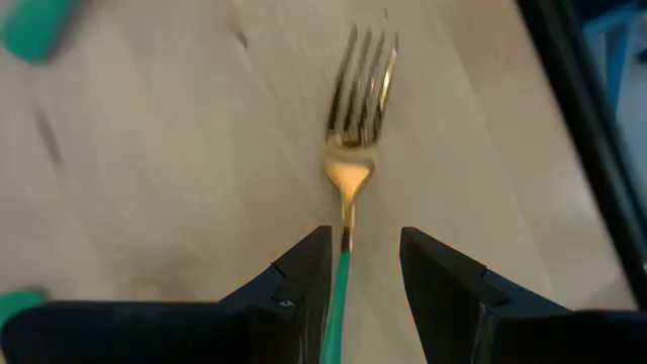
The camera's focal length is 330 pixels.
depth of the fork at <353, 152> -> 14.9 cm
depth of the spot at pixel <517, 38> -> 17.1 cm
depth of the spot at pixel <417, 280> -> 8.7 cm
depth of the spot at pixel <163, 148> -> 13.5 cm
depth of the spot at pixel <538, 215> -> 17.1 cm
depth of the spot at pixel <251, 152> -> 14.2 cm
